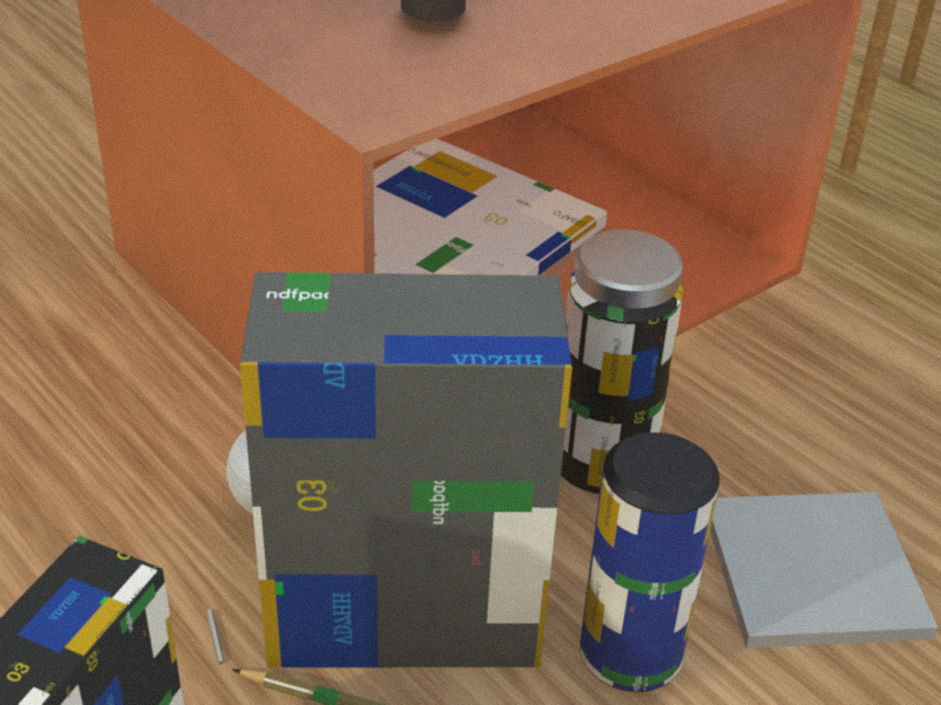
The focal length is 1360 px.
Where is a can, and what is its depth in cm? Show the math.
Position in the image: (647, 559)
Opposite edges: (592, 554), (701, 569)
Apparent size = sqrt((701 - 592)**2 + (569 - 554)**2) = 110 px
Actual size ~ 5.1 cm
Depth = focal length * actual size / apparent size = 1360 * 5.1 / 110 = 63.1 cm
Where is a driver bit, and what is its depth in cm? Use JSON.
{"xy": [215, 636], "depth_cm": 69.9}
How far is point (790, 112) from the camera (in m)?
0.922
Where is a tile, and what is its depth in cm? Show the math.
Position in the image: (817, 571)
Opposite edges: (723, 573), (909, 564)
Apparent size = sqrt((909 - 723)**2 + (573 - 564)**2) = 186 px
Actual size ~ 10.4 cm
Depth = focal length * actual size / apparent size = 1360 * 10.4 / 186 = 76.0 cm
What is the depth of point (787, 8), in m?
0.805
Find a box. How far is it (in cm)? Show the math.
Position in the image: (404, 464)
Opposite edges: (249, 469), (561, 469)
Apparent size = 561 - 249 = 312 px
Actual size ~ 13.8 cm
Depth = focal length * actual size / apparent size = 1360 * 13.8 / 312 = 60.2 cm
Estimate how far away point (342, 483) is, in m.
0.609
